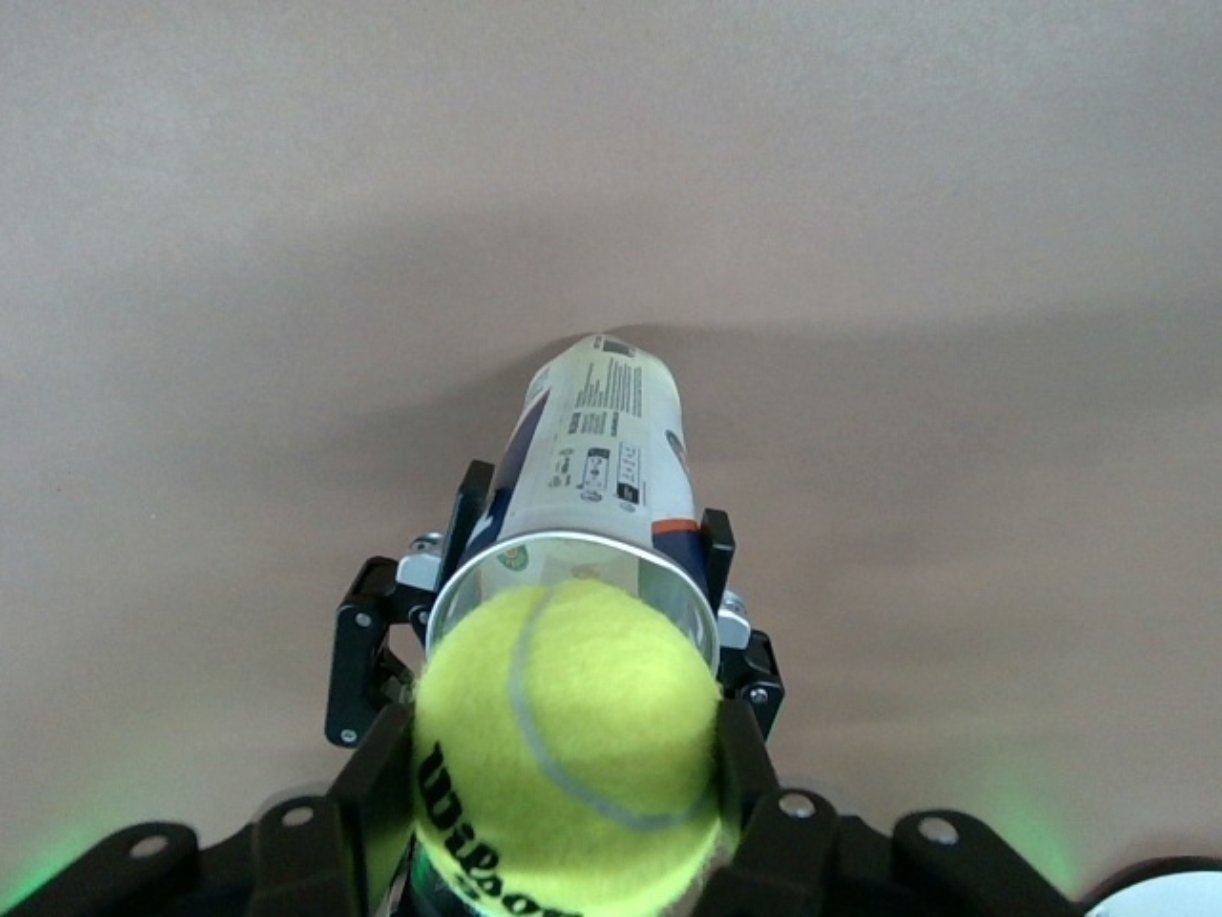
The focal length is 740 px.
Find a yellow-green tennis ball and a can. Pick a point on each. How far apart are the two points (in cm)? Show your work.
Yellow-green tennis ball: pixel (566, 730), depth ~ 12.1 cm
Can: pixel (592, 501), depth ~ 18.8 cm
Difference across the image ~ 3.4 cm
Depth difference = 18.8 - 12.1 = 6.7 cm
Distance = sqrt(difference across the image**2 + depth difference**2) = sqrt(3.4**2 + 6.7**2) = 7.5 cm
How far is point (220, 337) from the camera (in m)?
0.373
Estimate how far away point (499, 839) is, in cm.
11.8
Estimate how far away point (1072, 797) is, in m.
0.472
